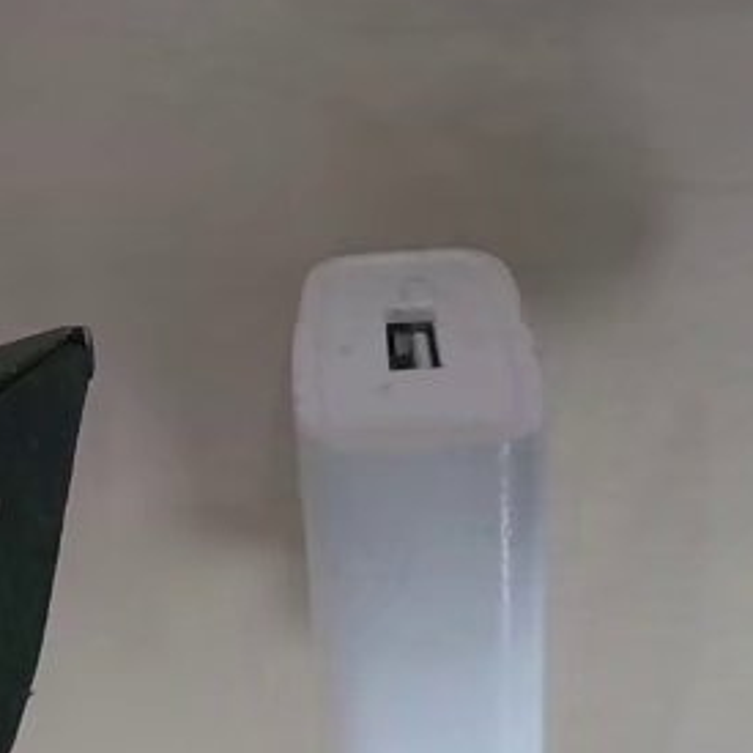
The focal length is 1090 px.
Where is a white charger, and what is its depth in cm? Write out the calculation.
Pixel: (420, 557)
Endpoints: (306, 537), (541, 524)
Size in the image = √((541 − 306)² + (537 − 524)²) = 235 px
Actual size ≈ 2.1 cm
Distance = focal length × actual size / size in the image = 1090 × 2.1 / 235 = 9.7 cm
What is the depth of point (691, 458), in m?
0.132
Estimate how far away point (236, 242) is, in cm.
12.2
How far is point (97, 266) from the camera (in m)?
0.123
